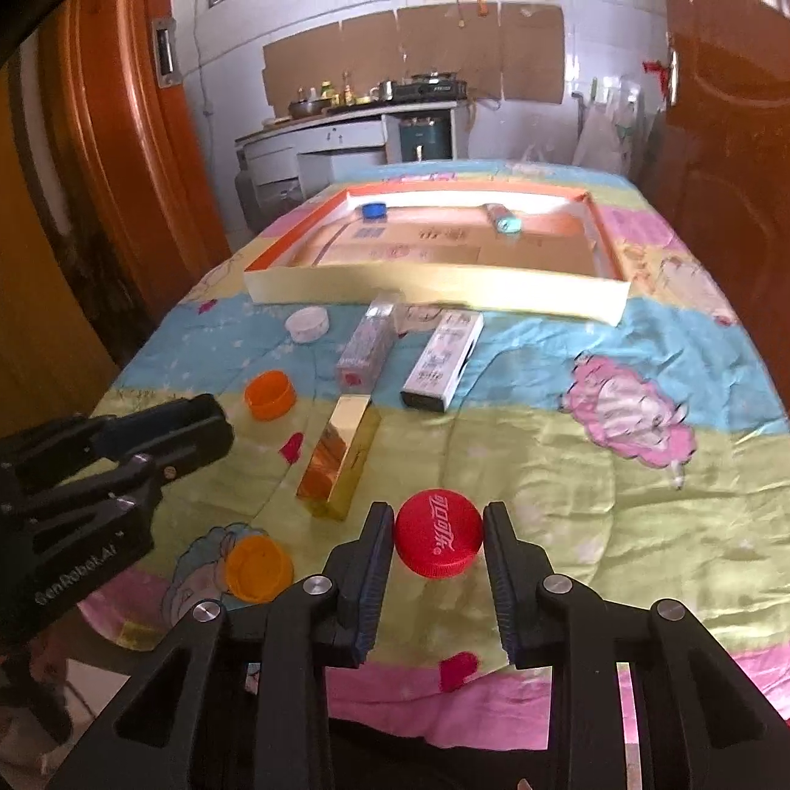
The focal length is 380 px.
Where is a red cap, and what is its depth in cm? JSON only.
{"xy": [438, 534], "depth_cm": 11.4}
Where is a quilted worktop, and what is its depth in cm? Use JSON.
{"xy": [569, 461], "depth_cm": 17.1}
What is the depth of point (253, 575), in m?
0.14
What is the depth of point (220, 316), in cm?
28.7
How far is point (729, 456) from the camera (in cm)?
16.4
